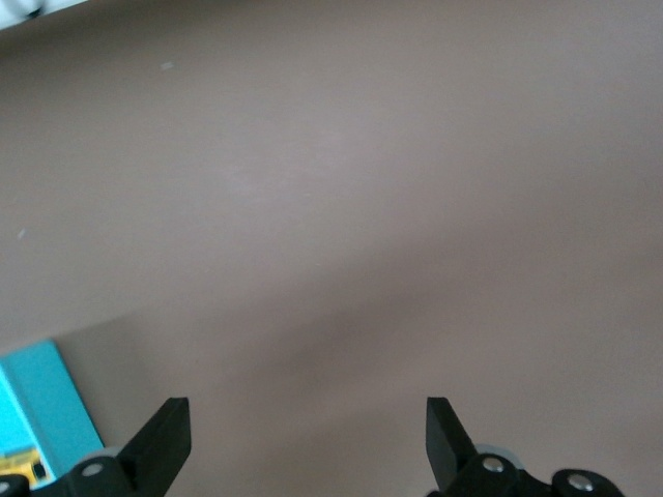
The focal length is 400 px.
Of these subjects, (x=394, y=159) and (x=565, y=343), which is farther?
(x=565, y=343)

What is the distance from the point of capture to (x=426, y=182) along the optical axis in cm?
53.5

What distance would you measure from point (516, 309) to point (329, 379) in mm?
280

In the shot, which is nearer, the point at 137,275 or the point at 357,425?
the point at 137,275

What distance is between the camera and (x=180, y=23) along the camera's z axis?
493 mm

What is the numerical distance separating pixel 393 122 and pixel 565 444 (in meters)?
0.533

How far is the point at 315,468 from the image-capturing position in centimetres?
57.3

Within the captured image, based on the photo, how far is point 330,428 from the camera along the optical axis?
56.7 centimetres

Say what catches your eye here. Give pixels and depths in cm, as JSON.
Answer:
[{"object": "turquoise tray", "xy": [36, 399], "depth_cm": 46.0}, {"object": "yellow beetle car", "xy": [23, 465], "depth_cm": 52.1}]

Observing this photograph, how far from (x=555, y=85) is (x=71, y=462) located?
0.775 m

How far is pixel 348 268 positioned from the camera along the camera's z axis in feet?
1.778

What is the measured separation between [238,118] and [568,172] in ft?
1.469

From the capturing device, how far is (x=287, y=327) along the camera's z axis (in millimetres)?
546

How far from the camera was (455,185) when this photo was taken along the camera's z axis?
0.538 m

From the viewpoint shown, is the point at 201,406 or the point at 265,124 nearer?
the point at 265,124

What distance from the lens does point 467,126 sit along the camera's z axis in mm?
530

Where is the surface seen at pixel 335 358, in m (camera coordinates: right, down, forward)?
(0.001, 0.146, 0.555)

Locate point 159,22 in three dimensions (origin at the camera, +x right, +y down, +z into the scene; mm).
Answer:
(-217, -285, 492)
